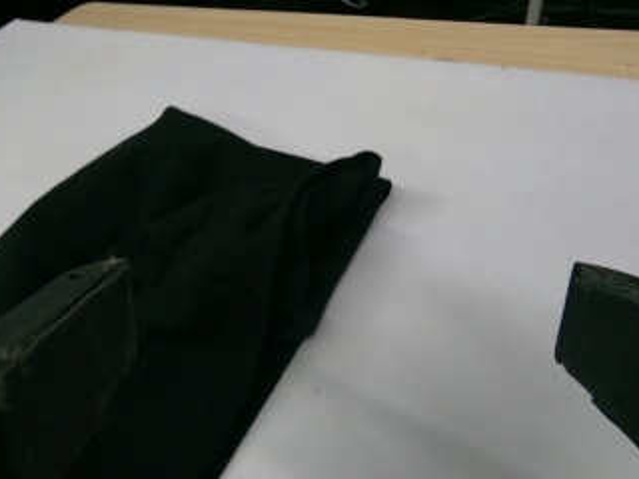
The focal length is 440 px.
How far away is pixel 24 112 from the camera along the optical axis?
1.254 ft

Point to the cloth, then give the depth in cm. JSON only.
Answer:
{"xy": [178, 230], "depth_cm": 20.7}

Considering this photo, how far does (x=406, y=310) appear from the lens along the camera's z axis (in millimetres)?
192

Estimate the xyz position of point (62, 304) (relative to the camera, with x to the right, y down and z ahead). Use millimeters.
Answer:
(-40, 10, 66)

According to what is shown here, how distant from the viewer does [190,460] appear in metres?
0.165

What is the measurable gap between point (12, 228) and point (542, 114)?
29.5cm

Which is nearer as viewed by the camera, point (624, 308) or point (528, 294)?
point (624, 308)

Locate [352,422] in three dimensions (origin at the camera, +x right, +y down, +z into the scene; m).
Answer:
(0.012, 0.070, 0.166)

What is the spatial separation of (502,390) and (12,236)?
0.231 metres

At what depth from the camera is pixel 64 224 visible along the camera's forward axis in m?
0.217

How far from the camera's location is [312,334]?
192mm

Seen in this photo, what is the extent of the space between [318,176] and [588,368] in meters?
0.131

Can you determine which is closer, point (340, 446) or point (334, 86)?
point (340, 446)

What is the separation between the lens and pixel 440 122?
0.877ft

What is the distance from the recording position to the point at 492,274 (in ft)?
0.642

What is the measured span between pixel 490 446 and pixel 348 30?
37.3 cm

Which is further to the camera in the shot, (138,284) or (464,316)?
(138,284)

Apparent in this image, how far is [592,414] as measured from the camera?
0.154 meters
